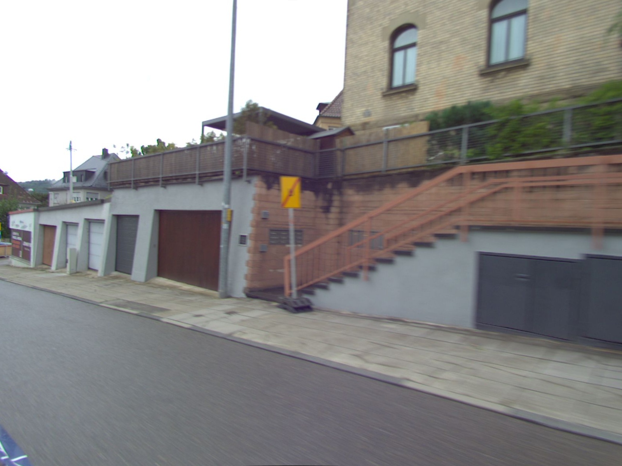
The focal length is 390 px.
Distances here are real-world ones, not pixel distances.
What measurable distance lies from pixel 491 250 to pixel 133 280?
460 inches

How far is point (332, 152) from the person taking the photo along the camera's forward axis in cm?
1115

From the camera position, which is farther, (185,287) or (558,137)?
(185,287)

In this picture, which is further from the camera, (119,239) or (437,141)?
(119,239)

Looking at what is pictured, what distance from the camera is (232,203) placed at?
9.89m

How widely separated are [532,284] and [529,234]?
0.68 m

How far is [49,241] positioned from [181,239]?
13.7 meters

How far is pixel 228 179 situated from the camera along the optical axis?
9498mm

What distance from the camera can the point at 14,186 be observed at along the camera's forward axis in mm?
61899

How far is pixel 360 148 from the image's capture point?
35.3ft

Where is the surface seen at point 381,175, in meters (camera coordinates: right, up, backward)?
(1.80, 1.45, -10.06)

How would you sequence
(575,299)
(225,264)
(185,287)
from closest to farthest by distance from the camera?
(575,299) → (225,264) → (185,287)

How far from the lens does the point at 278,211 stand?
9.89 metres

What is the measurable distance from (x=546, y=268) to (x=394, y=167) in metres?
5.25

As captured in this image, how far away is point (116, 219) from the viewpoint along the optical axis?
1520 centimetres

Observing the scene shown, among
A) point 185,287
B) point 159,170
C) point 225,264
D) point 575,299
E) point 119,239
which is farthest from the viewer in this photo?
point 119,239

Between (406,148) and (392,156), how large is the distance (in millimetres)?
417

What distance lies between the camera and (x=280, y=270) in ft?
33.0

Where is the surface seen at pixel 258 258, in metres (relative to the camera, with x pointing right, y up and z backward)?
(-1.29, -0.60, -9.41)

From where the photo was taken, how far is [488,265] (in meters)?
5.83

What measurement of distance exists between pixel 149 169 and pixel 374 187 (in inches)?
305

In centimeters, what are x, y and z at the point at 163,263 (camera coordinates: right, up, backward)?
(-499, -98, -1288)
